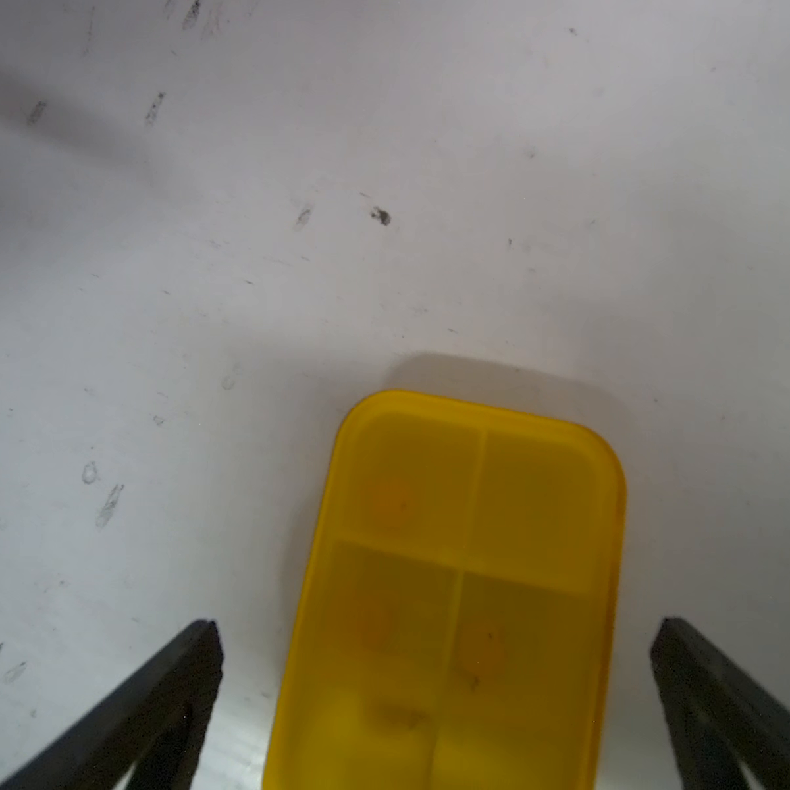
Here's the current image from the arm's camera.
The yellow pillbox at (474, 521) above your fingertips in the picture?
yes
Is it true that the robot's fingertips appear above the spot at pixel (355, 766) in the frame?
yes
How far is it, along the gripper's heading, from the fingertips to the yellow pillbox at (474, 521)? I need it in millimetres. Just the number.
18
